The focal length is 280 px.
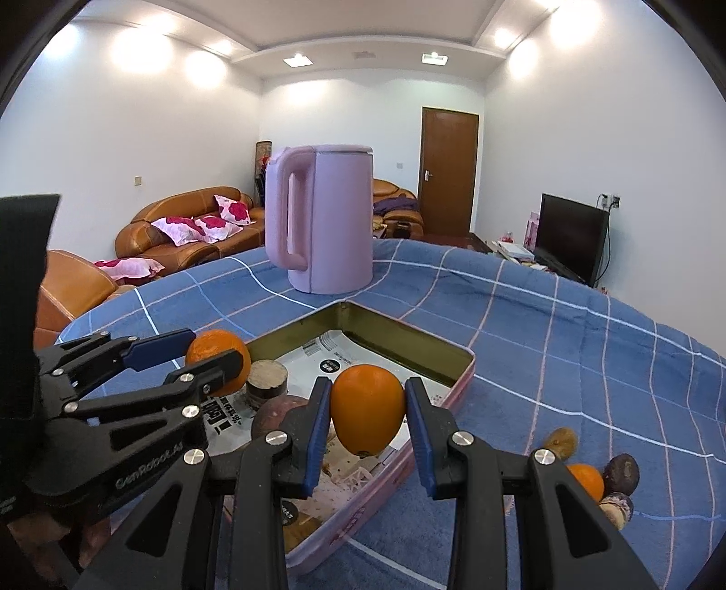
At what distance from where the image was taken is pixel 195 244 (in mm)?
1781

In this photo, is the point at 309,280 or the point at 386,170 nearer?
the point at 309,280

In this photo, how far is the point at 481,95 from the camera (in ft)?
10.00

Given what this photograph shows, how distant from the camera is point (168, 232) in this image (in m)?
1.77

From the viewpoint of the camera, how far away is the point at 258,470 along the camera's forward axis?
6.1 cm

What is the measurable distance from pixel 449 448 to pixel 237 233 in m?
2.77

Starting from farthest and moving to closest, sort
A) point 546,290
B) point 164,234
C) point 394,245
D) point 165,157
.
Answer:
point 165,157 → point 164,234 → point 394,245 → point 546,290

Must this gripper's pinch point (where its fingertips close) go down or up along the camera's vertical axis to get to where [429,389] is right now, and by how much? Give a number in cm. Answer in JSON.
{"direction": "down", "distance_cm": 3.0}

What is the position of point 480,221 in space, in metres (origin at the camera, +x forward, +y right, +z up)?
(3.740, 1.701, 1.353)

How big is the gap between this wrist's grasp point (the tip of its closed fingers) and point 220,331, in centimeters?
10.7

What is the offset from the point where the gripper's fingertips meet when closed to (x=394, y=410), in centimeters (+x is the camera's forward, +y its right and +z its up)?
(-2.2, 1.1, -0.3)

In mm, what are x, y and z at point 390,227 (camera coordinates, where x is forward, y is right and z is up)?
(3071, 283, 971)

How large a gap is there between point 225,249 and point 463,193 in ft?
11.41

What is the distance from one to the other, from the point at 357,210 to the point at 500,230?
3164mm

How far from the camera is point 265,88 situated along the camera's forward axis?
3268 millimetres

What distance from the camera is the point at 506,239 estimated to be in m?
2.14

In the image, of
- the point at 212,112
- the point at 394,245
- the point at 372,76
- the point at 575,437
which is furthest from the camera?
the point at 372,76

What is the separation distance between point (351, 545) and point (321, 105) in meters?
4.73

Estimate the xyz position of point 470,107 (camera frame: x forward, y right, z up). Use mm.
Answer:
(3189, 1593, 3135)

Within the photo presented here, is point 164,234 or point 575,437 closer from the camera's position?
point 575,437

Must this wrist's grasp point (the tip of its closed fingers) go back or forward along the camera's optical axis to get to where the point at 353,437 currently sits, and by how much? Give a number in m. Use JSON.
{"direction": "back", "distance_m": 0.025}

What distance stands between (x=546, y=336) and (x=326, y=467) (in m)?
0.30

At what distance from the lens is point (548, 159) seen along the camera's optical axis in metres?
1.72

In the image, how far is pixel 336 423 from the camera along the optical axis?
0.11 meters

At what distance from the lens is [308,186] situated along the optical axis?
330mm

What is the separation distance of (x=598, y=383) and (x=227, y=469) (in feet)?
1.13

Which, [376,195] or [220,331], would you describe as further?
[376,195]
